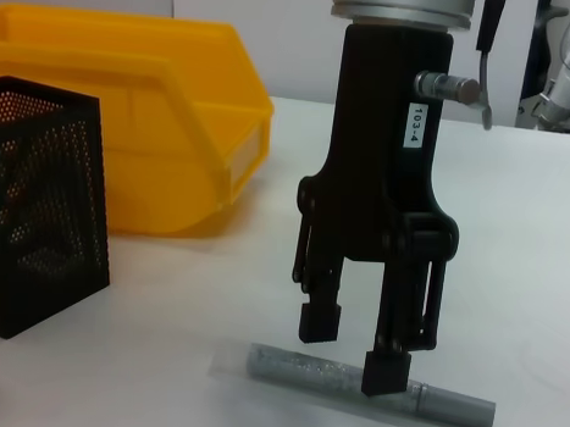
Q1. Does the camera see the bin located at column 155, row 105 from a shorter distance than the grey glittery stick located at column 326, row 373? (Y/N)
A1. N

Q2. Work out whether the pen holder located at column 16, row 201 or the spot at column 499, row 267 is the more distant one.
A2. spot at column 499, row 267

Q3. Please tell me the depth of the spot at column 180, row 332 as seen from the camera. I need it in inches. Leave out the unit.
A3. 15.3

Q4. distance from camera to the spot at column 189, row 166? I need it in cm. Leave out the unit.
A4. 45.7

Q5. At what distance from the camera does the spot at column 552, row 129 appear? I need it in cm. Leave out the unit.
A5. 196.0

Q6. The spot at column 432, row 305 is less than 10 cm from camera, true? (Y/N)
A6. N

